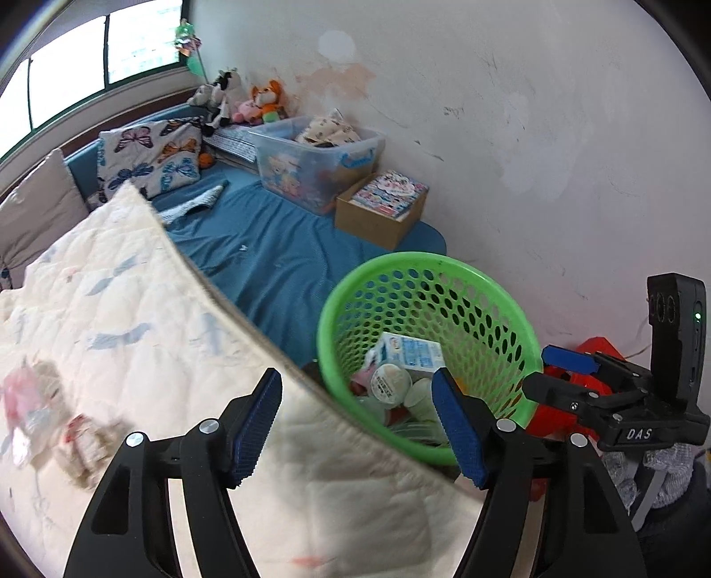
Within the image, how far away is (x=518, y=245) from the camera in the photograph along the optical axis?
74.6 centimetres

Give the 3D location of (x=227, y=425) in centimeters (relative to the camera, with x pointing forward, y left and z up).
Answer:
(7.6, 4.1, -4.0)

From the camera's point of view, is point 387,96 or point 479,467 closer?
point 479,467

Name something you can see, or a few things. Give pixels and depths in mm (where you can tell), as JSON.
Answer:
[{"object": "blue mattress", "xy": [267, 249], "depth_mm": 746}, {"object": "white wall", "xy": [533, 134], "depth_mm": 521}, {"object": "blue-white carton", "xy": [411, 354], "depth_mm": 414}, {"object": "clear plastic cup", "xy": [391, 385]}, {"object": "butterfly pillow", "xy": [147, 160], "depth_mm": 898}, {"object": "clear storage bin", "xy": [316, 160]}]

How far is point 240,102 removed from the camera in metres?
1.031

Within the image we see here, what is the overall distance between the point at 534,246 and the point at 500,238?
12.1 cm

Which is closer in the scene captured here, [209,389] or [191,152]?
[209,389]

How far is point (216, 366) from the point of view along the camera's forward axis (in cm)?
19.6

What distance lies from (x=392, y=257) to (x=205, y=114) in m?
1.501

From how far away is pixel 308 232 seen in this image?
80.9 cm

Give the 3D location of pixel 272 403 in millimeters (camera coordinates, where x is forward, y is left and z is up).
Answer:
(103, 34, -41)

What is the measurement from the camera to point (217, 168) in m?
1.132

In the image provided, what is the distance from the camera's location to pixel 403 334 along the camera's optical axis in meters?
0.466

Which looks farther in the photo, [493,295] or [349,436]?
[493,295]

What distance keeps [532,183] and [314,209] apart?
0.698 metres

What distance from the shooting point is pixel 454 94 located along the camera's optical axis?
59.3 centimetres

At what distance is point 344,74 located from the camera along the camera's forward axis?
0.756 m

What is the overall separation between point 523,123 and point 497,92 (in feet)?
0.373
